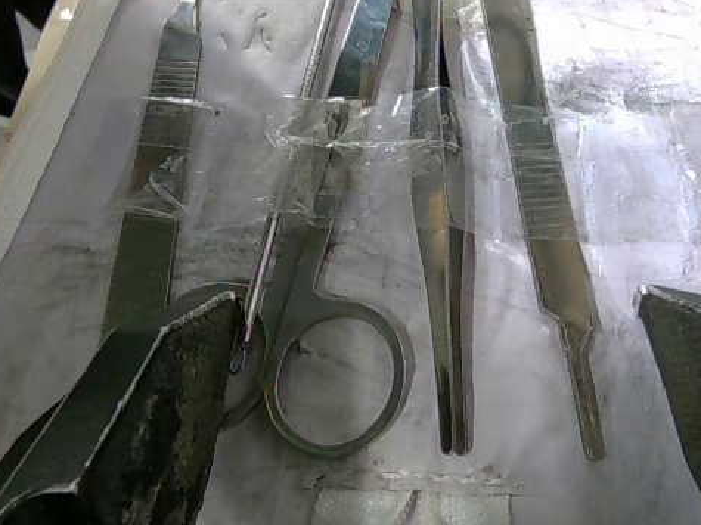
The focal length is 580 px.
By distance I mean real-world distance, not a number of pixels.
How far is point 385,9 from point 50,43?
3.12 inches

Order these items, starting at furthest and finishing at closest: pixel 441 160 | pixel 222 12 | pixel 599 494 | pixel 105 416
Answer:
pixel 222 12 > pixel 441 160 > pixel 599 494 > pixel 105 416

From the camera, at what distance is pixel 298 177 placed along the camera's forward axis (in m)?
0.120

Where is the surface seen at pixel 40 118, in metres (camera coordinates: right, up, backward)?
(-0.065, 0.030, -0.126)

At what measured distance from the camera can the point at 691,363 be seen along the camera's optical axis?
80mm

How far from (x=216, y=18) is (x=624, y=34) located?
0.321ft

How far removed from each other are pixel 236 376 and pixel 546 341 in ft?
0.183

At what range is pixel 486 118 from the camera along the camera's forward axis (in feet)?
0.409

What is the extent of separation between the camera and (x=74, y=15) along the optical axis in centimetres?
13.9

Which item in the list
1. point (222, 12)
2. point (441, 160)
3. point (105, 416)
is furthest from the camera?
point (222, 12)

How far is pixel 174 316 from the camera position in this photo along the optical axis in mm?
79

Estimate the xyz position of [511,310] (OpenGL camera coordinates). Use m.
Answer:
(0.030, -0.009, -0.106)

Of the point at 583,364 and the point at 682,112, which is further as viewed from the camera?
the point at 682,112

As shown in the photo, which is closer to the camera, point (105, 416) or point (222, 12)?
point (105, 416)

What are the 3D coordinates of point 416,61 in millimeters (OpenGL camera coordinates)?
(15, 46, -132)

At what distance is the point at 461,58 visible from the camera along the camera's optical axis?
5.27 inches

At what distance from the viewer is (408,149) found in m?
0.120

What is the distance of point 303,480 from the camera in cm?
9.4

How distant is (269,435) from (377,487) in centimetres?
2.0

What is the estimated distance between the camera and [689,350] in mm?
81

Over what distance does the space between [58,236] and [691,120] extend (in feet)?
0.434

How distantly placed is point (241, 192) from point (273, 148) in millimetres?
12
